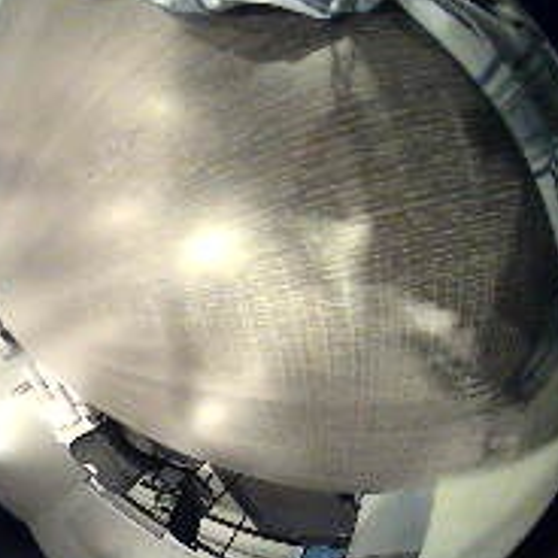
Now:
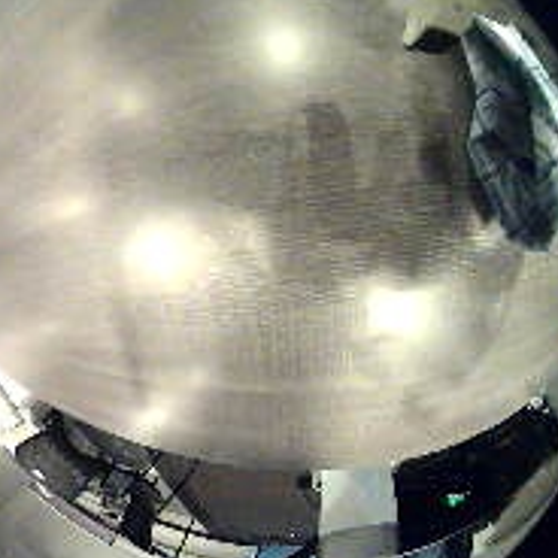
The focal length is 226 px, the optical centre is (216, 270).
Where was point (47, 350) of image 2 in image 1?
[98, 355]
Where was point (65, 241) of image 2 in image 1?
[100, 247]
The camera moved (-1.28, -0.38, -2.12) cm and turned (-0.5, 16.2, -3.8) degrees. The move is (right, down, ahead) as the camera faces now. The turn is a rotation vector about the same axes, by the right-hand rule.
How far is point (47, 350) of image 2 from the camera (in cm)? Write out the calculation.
Match in image 1: (98, 355)
Lens distortion: too large to triangulate
Depth: about 20.2 cm
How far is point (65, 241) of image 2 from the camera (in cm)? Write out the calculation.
Match in image 1: (100, 247)
Lens distortion: too large to triangulate
Depth: about 14.6 cm
